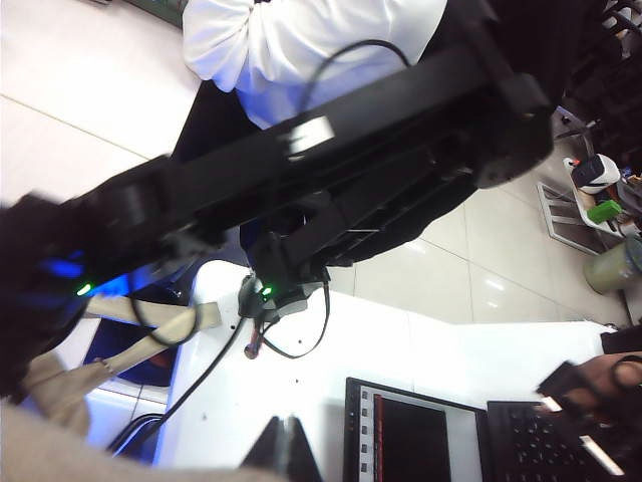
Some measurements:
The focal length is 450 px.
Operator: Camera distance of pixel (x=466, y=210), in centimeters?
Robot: Close to 217.7 centimeters.
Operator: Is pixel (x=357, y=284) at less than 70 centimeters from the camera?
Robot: no
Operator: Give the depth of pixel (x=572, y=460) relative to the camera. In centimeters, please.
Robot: Pixel (x=572, y=460) sits about 59.8 centimeters away.
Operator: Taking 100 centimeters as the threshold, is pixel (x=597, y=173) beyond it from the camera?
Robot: yes
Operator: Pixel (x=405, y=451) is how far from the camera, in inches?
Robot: Looks like 21.5 inches.
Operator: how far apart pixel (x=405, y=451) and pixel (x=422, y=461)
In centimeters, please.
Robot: It comes to 2.8 centimeters.
